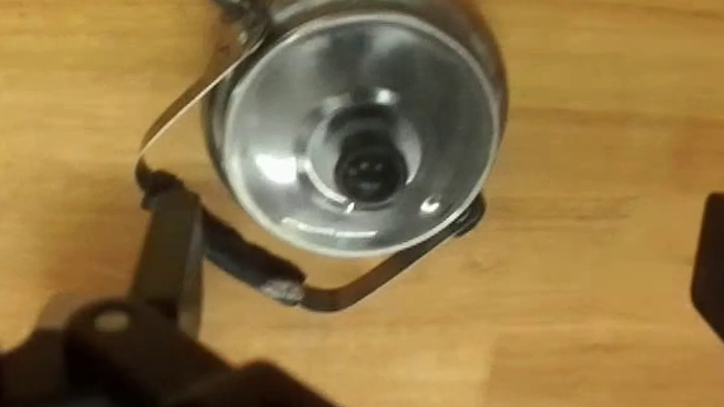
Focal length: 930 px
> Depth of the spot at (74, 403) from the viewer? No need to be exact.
about 11 centimetres
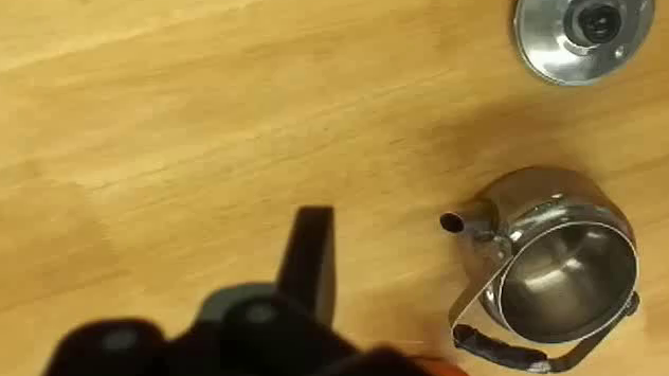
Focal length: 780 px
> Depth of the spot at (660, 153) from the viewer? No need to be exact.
about 55 centimetres
